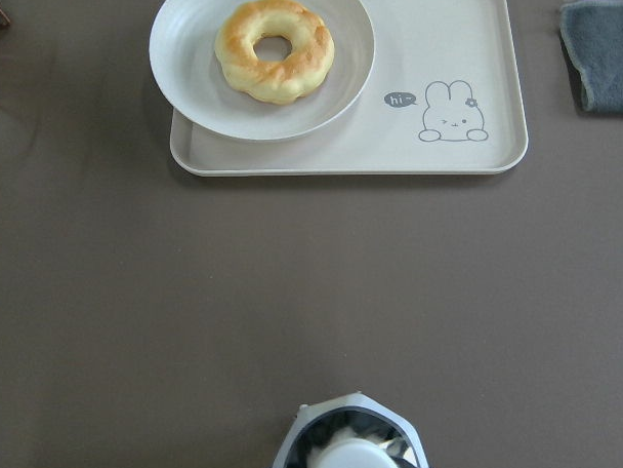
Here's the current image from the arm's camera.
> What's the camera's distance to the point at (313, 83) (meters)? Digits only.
0.417
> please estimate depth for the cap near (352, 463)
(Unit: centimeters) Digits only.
18.8
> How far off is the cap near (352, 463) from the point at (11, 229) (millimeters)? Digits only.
364
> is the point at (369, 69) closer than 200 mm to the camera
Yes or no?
No
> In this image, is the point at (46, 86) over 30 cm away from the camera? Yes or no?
Yes
